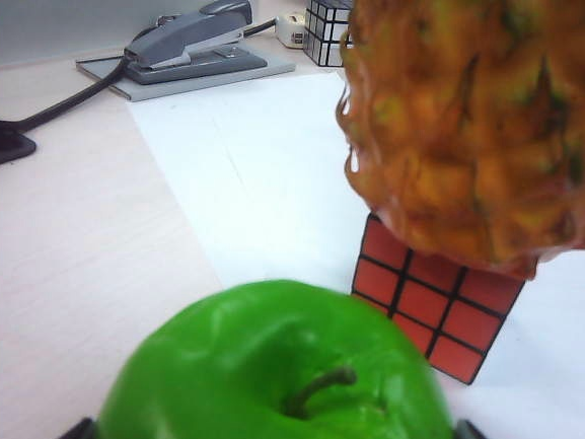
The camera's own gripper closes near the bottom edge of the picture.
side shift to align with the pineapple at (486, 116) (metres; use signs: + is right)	+0.047
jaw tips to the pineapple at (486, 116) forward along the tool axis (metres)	0.044
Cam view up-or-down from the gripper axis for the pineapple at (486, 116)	up
